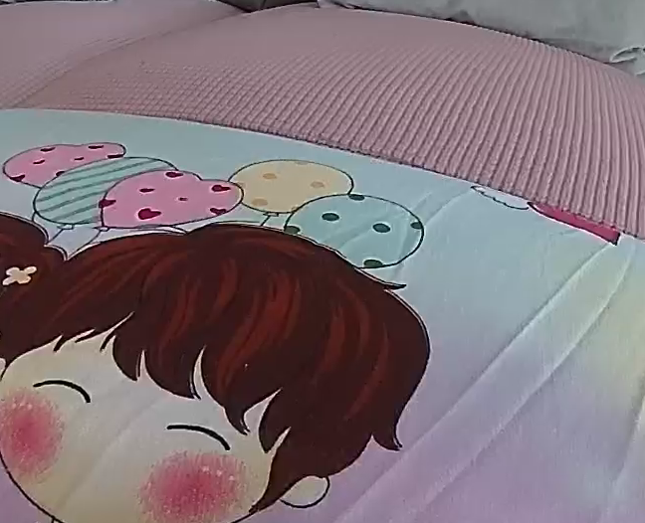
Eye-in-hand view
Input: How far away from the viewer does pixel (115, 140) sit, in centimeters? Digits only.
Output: 33.5
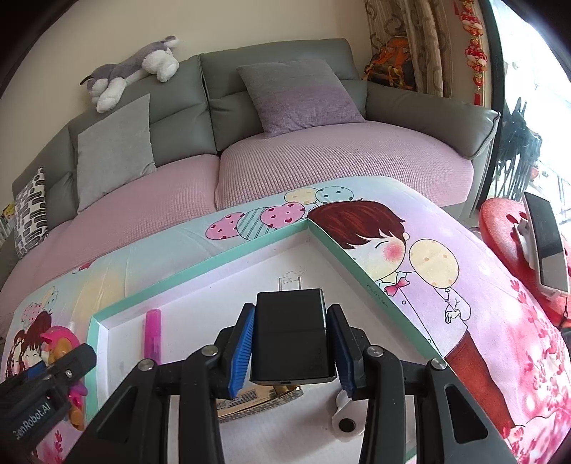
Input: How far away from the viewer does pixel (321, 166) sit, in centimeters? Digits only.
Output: 43.4
